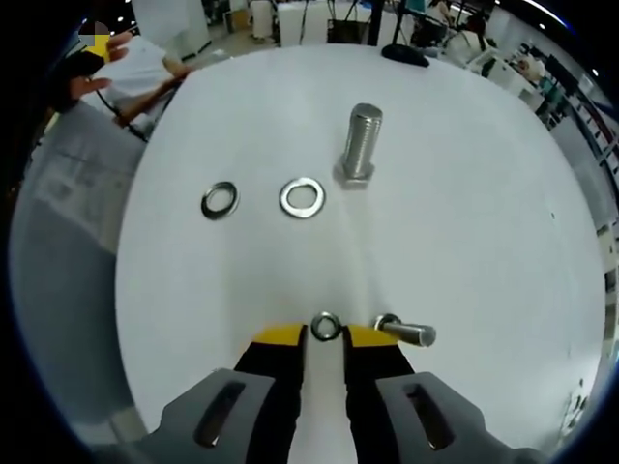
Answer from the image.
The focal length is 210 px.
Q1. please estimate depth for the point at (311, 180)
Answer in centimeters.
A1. 15.9 cm

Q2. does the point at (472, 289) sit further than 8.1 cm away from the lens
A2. yes

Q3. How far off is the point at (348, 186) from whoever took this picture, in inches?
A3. 6.3 in

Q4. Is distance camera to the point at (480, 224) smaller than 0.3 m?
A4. yes

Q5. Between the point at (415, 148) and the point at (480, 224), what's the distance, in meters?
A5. 0.100 m

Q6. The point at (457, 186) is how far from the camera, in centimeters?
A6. 16.3 cm

